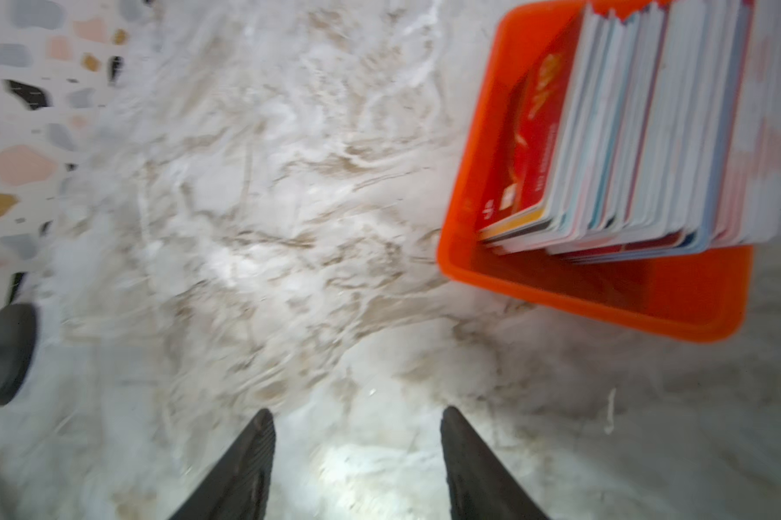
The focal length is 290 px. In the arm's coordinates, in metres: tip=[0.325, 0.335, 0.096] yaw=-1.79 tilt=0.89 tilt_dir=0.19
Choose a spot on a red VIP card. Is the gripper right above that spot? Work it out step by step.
Red VIP card: at (529, 134)
Going straight down, the gripper lands at: (416, 398)
Error right in the image ≈ 0.070 m
Error up in the image ≈ 0.110 m
Image right, in the arm's axes = (cos(yaw), sin(yaw)) = (cos(-1.79), sin(-1.79)) = (-0.217, -0.976)
Image up, in the arm's axes = (-sin(yaw), cos(yaw)) = (0.976, -0.217)
Move = error right × image right + error up × image up = 0.070 × (-0.217, -0.976) + 0.110 × (0.976, -0.217) = (0.092, -0.092) m
Goal = tip + move = (0.325, 0.335) + (0.092, -0.092) = (0.417, 0.243) m
Distance to move = √(0.092² + (-0.092)²) = 0.130 m
Lined up (within 0.02 m)? 0.130 ≥ 0.02, so no
